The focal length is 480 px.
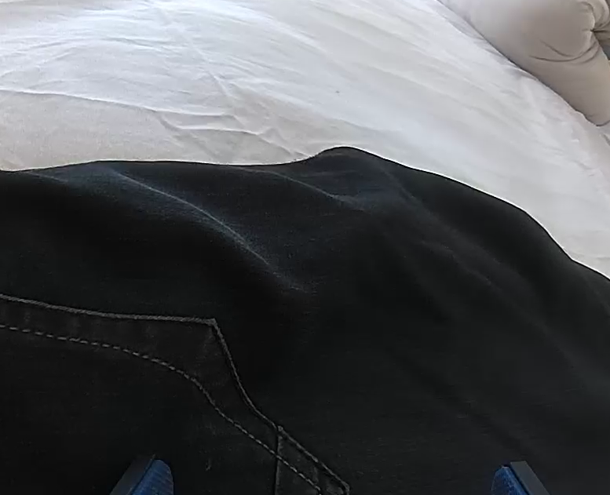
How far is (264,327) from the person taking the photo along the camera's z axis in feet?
0.503

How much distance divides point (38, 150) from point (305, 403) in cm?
14.8

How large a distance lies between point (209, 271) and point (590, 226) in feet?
1.546

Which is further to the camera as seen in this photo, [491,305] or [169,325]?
[491,305]

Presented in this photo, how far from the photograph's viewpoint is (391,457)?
0.499 ft

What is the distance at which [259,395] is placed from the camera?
0.474ft

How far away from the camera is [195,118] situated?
24.1 centimetres

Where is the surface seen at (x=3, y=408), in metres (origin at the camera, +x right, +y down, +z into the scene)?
(-0.078, 0.036, 0.100)

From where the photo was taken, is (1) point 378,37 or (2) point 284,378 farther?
(1) point 378,37

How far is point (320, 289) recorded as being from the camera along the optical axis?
0.568 ft

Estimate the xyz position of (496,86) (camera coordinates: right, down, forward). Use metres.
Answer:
(0.291, -0.264, 0.688)

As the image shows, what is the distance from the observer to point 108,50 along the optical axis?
25.6cm

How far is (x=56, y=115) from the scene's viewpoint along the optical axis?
0.197 m

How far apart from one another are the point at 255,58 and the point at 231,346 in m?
0.250

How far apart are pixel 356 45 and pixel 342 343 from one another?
0.386 meters

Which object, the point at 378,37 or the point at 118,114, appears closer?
the point at 118,114

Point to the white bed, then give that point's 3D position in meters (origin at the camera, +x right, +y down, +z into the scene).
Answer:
[111, 29], at (-0.125, -0.148, 0.276)

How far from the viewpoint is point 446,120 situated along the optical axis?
1.413 feet
